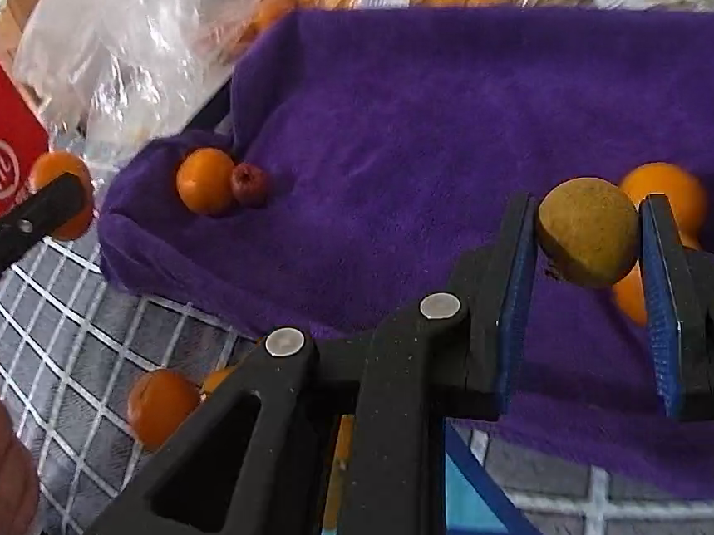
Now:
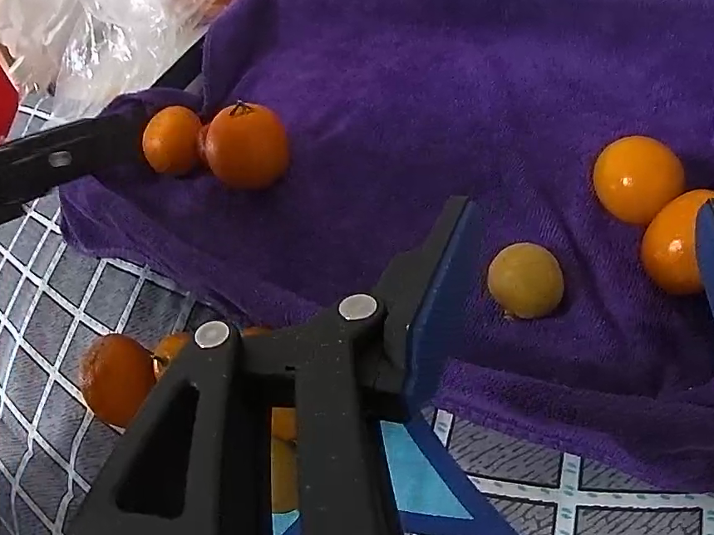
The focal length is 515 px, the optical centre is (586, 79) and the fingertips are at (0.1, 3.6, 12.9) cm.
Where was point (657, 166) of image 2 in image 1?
[675, 189]
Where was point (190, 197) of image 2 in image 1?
[226, 235]
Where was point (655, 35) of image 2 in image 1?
[670, 57]
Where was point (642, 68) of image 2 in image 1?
[659, 91]
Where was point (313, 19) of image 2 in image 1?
[337, 55]
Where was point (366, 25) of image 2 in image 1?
[389, 59]
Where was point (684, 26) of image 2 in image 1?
[698, 47]
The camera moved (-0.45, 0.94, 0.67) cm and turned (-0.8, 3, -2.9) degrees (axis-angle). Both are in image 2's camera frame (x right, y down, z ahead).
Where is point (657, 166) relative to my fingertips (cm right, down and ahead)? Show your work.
In image 1: (675, 189)
Lens distortion: too large to triangulate
Estimated depth ≈ 17.8 cm
Right of the camera = (x - centre x) · depth / focal length = (657 - 586) · 17.8 / 515 = 2.5 cm
Down from the camera = (y - centre y) · depth / focal length = (166 - 79) · 17.8 / 515 = 3.0 cm
From the fingertips = (right, down, depth) - fingertips = (2.5, 3.0, 17.8) - (0.1, 3.6, 12.9) = (2.4, -0.6, 4.9) cm
Between the fingers? no
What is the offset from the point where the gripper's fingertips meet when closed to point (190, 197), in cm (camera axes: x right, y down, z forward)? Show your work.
In image 1: (226, 235)
Lens distortion: too large to triangulate
Estimated depth ≈ 19.9 cm
Right of the camera ≈ -20.1 cm
Down from the camera ≈ 6.0 cm
From the fingertips = (right, down, depth) - fingertips = (-20.1, 6.0, 19.9) - (0.1, 3.6, 12.9) = (-20.2, 2.4, 7.0) cm
Between the fingers? no
